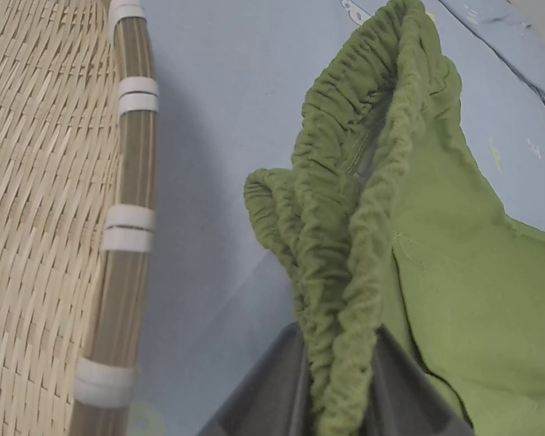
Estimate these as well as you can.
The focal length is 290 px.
Q1. How much distance separates the camera from the spot at (444, 9)?
Options: 751 mm | 371 mm | 1519 mm | 3072 mm
A1. 371 mm

Q2. depth of the spot at (246, 317)
Options: 73 mm | 136 mm
A2. 136 mm

Q3. How far are the spot at (168, 77) and the spot at (444, 9) from each other?
Options: 958 mm | 274 mm | 513 mm
A3. 513 mm

Q4. What's the spatial distance between the spot at (152, 363) and the spot at (246, 317)?
Options: 46 mm | 66 mm | 32 mm | 94 mm
A4. 46 mm

